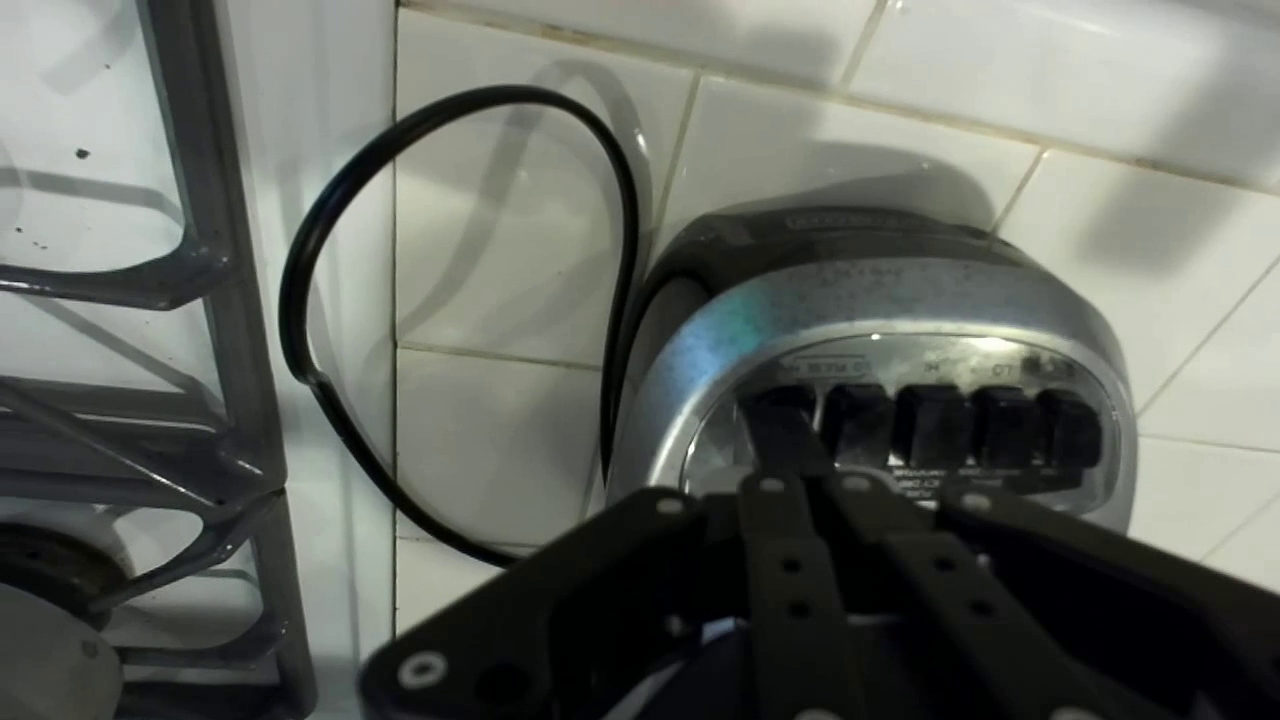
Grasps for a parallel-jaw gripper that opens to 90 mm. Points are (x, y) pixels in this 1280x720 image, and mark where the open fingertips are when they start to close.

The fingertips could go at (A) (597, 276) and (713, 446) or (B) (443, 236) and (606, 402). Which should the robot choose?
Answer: A

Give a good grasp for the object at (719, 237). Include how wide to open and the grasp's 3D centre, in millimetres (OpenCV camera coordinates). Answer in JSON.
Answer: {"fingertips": [[618, 275], [733, 430]], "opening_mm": 65, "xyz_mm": [10, -1, 195]}

